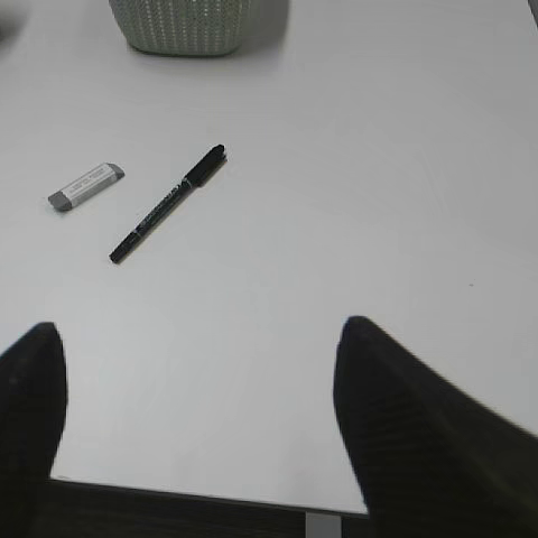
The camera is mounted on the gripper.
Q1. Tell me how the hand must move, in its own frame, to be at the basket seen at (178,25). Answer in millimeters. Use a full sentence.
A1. The gripper should go 13 millimeters to the left, 50 millimeters up and 438 millimeters forward.

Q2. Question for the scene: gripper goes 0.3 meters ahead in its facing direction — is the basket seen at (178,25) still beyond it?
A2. yes

